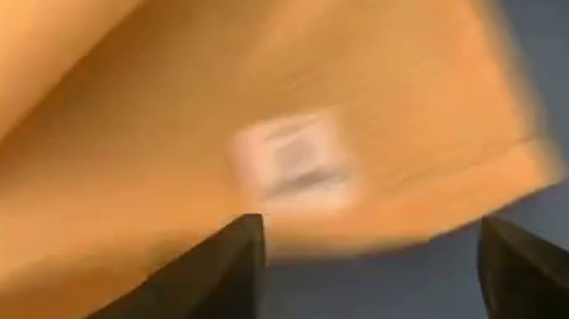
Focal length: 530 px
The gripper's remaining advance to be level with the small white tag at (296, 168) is 3.0 cm.
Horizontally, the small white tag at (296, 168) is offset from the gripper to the left.
